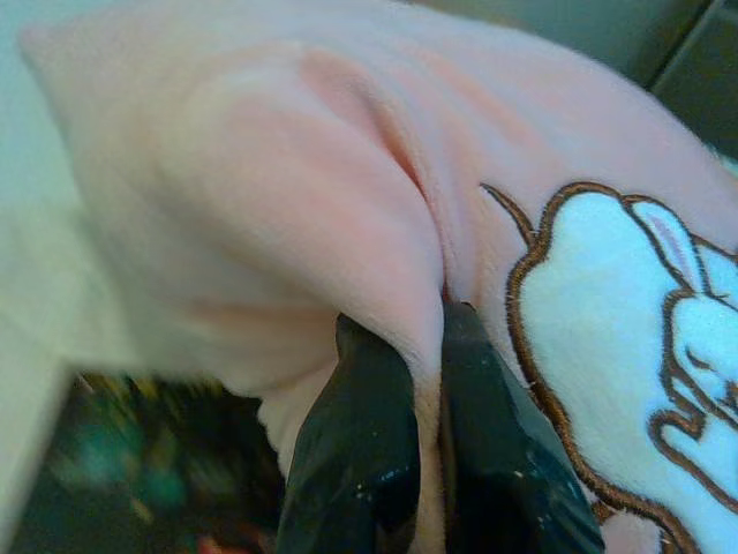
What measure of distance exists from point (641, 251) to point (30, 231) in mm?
409

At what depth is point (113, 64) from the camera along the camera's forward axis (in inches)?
6.43

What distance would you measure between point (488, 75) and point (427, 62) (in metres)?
0.02

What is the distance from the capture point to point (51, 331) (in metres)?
0.30

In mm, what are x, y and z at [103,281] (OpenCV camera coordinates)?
(-196, 2, 341)

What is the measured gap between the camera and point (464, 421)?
0.06 m

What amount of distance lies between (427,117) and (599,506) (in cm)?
8.6

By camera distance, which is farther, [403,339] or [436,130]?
[436,130]

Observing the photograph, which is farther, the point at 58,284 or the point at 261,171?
the point at 58,284

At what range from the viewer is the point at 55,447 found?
0.817 feet

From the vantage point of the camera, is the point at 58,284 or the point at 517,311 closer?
the point at 517,311

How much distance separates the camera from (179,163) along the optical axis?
0.09m

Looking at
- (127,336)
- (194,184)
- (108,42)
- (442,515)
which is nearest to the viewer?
(442,515)

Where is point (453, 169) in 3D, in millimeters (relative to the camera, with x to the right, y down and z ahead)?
(18, -25, 106)

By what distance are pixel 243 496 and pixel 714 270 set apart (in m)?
0.23

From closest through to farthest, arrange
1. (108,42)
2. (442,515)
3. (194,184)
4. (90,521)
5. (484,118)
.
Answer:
(442,515) → (194,184) → (484,118) → (108,42) → (90,521)

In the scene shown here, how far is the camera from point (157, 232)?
113mm

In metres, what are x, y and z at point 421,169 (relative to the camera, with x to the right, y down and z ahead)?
(0.010, -0.022, 0.096)

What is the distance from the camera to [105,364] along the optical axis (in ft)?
0.96

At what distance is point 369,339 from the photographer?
71mm

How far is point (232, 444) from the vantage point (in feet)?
0.86

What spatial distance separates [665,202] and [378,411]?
0.367 ft

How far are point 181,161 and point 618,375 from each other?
0.10m
